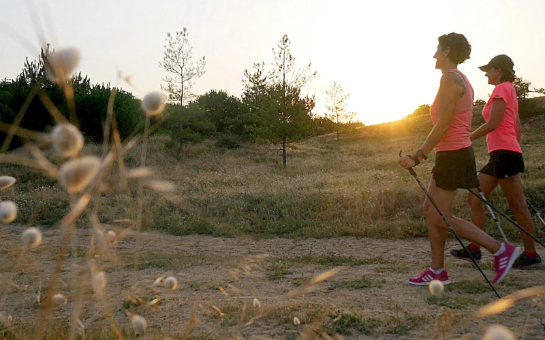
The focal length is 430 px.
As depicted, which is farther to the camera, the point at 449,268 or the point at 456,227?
the point at 449,268

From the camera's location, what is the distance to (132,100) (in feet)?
79.8

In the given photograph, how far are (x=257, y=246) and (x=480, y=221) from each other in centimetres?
331

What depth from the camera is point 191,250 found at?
21.6 feet

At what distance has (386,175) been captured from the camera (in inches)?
552

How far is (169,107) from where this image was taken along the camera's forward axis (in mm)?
22562

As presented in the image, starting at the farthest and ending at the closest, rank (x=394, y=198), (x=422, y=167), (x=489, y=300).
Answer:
(x=422, y=167) → (x=394, y=198) → (x=489, y=300)

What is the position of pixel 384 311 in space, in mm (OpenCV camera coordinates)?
(905, 1141, 3467)

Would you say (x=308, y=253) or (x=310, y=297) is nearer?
(x=310, y=297)

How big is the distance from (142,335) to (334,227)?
16.3 feet

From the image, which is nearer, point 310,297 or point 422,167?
point 310,297

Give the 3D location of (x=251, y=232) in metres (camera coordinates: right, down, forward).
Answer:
(-0.37, 1.14, 7.75)

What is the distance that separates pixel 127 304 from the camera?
3.82 meters

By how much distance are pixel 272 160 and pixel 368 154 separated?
21.3ft

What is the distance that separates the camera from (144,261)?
5727 millimetres

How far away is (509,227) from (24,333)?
6389 millimetres

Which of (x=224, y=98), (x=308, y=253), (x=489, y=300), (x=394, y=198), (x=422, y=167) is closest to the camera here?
(x=489, y=300)

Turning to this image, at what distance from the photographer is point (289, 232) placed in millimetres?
7594

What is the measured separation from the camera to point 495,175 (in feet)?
14.9

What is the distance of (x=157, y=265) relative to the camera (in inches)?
216

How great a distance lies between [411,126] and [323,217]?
104ft

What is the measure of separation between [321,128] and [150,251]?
4870cm

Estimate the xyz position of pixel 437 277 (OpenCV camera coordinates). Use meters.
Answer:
(1.54, 1.00, 4.02)
